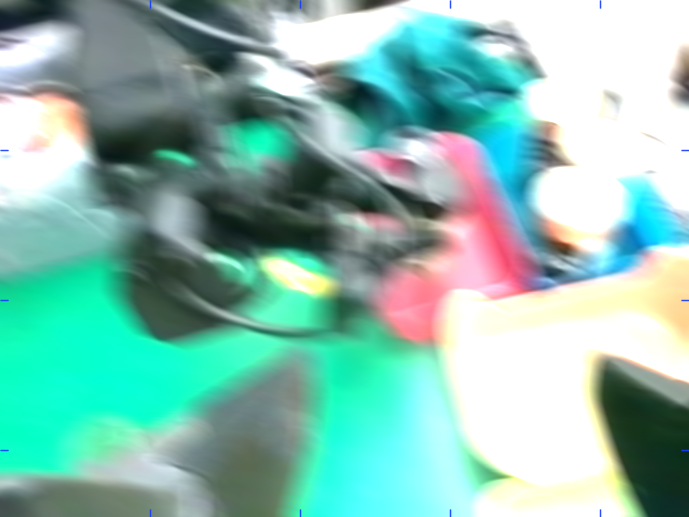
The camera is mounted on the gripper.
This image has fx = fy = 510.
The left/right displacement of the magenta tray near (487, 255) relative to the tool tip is 6.8 centimeters right.
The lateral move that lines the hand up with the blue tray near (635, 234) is 19.9 centimeters right.
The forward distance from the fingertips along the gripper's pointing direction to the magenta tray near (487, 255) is 38.6 centimeters.
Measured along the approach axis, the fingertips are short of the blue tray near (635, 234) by 36.0 centimeters.
